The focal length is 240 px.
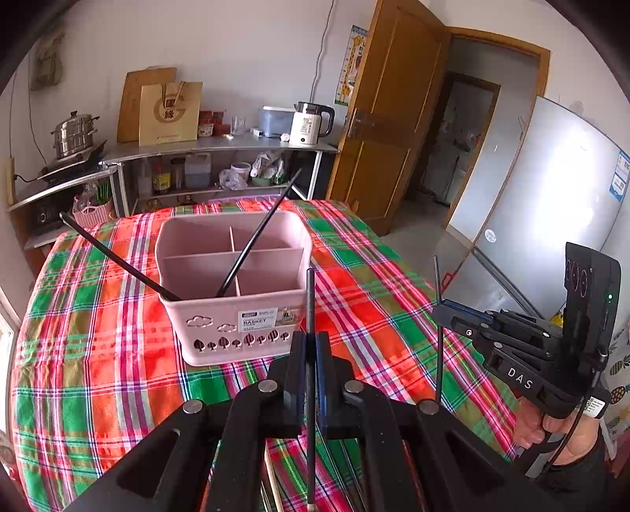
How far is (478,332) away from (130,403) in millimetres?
333

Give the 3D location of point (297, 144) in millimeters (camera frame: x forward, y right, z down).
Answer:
(1097, -72, -664)

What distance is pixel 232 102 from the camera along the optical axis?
1.12 metres

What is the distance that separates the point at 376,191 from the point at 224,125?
1.12 m

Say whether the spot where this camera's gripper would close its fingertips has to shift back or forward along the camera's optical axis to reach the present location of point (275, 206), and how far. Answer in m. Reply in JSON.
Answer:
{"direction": "forward", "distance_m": 0.084}

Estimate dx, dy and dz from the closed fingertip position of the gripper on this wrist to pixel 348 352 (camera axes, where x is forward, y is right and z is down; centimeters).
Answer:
(17.3, 4.8, 6.6)

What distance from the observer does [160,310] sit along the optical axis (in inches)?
11.19

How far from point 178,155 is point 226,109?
399 millimetres

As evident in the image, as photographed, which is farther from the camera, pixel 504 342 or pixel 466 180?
pixel 466 180

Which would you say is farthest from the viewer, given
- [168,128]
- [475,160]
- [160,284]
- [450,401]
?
[475,160]

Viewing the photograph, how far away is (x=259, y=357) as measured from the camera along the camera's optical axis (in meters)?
0.28

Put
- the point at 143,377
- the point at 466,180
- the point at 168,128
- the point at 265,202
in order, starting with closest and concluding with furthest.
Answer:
the point at 143,377
the point at 265,202
the point at 168,128
the point at 466,180

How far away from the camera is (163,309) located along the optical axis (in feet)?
0.94

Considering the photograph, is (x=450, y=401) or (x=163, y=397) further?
(x=450, y=401)

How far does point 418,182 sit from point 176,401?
3.58 meters

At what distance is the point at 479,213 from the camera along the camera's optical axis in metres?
2.21

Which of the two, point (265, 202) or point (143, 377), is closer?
point (143, 377)

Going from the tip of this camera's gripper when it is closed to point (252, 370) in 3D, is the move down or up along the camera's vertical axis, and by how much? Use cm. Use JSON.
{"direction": "down", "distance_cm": 7.6}

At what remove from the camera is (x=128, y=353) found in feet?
0.74

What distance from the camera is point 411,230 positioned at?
2342 millimetres

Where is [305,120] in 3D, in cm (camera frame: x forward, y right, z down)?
(101.5, -3.4, -76.1)

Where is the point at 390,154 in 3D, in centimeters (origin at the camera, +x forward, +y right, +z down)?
(144.2, 53.0, -82.7)

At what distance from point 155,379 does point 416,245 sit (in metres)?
2.27

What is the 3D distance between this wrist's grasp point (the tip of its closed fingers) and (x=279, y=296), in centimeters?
9.2

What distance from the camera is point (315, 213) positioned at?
22.89 inches

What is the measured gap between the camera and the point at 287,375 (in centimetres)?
8.7

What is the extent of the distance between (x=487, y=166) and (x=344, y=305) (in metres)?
2.77
